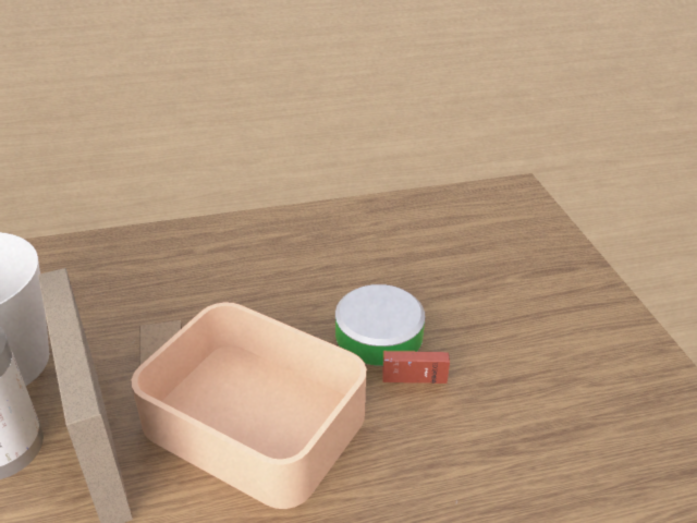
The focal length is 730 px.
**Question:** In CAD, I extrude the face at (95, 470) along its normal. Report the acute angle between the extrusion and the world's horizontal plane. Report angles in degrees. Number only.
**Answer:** 0

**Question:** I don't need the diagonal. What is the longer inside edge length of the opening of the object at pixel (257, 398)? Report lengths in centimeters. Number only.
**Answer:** 15.7

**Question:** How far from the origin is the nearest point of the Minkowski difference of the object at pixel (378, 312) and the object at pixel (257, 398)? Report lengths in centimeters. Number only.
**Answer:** 3.7

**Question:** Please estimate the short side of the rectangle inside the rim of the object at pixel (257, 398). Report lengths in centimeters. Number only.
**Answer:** 11.9

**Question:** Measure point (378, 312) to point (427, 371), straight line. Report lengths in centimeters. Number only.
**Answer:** 7.4

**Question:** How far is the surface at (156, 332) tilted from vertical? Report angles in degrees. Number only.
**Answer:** 90

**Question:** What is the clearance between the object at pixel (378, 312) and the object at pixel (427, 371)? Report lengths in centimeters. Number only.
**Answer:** 0.5

